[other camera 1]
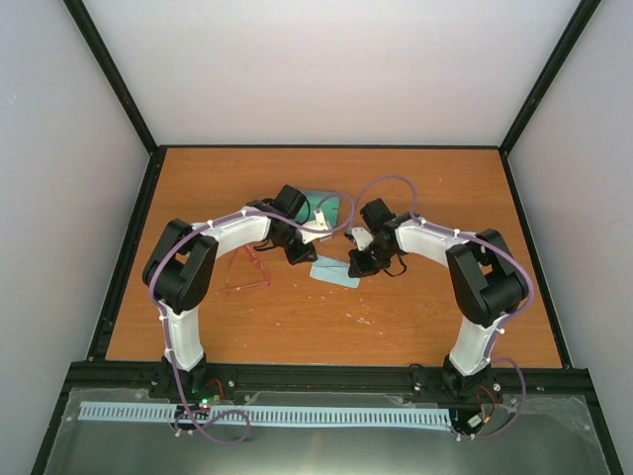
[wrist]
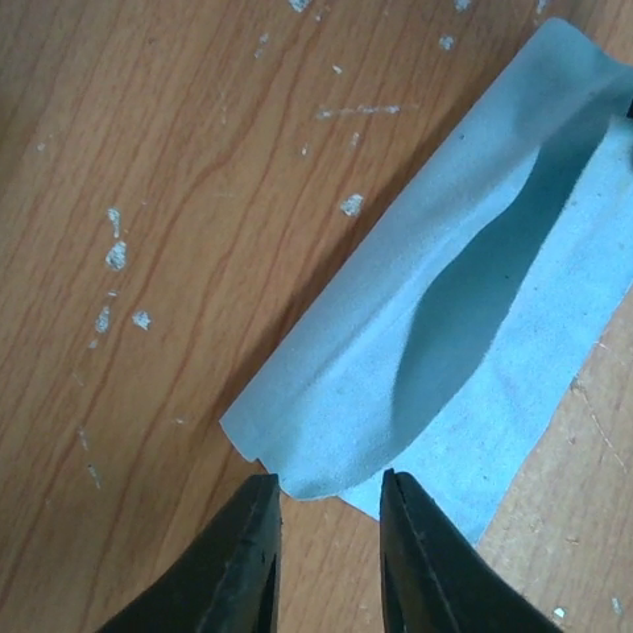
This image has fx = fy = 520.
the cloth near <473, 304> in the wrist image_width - 0.066 metres
